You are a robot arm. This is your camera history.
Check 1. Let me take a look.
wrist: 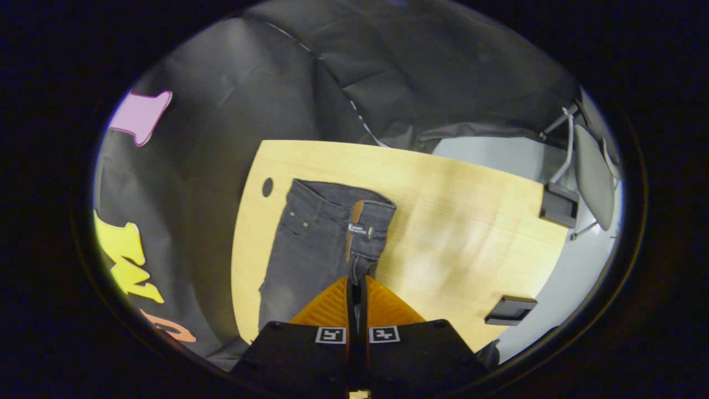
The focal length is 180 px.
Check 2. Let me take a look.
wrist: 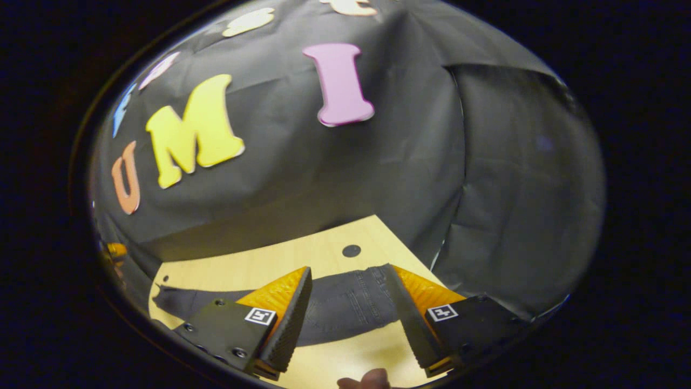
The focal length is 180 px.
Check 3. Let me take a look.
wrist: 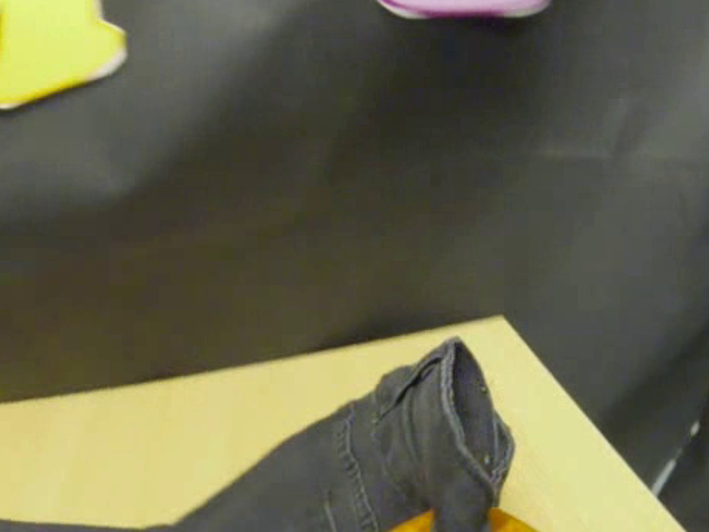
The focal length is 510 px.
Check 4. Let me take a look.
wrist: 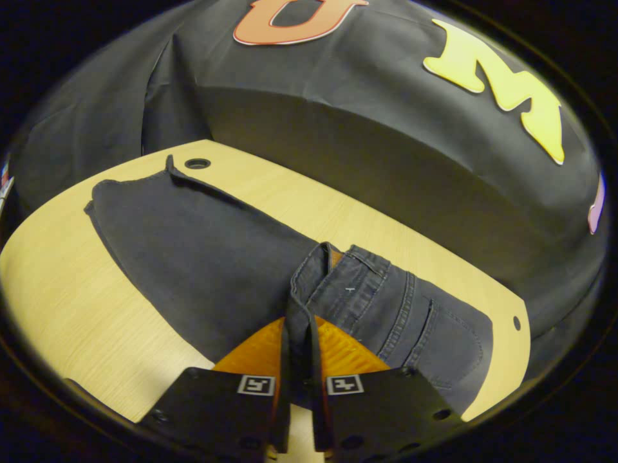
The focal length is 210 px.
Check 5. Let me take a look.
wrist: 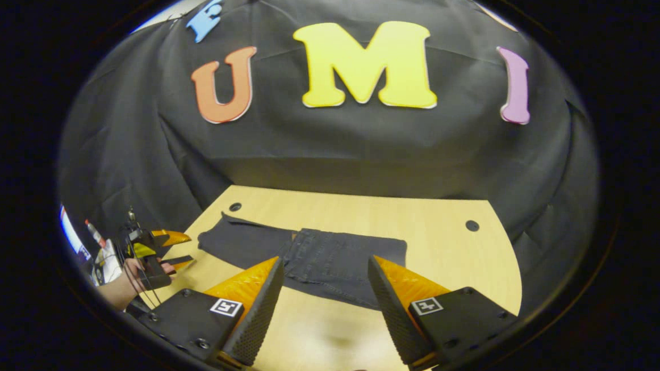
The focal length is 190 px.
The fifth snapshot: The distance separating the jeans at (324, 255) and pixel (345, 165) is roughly 308 millimeters.
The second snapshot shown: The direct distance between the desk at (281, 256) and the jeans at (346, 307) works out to 292 millimeters.
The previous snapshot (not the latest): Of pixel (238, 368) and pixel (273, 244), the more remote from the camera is pixel (273, 244).
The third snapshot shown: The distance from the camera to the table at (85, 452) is 408 millimeters.
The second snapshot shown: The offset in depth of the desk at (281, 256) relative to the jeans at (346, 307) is 202 millimeters.
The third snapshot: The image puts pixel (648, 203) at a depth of 477 millimeters.
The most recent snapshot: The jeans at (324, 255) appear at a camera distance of 395 millimeters.
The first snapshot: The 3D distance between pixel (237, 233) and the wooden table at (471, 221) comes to 631 millimeters.
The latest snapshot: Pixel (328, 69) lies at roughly 387 millimeters from the camera.
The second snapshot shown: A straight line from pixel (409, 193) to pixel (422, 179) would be 75 millimeters long.
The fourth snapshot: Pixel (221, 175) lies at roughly 343 millimeters from the camera.
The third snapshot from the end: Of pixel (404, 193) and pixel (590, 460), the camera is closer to pixel (590, 460).
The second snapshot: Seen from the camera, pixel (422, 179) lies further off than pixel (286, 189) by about 94 millimeters.
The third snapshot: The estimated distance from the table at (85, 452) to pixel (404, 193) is 430 millimeters.
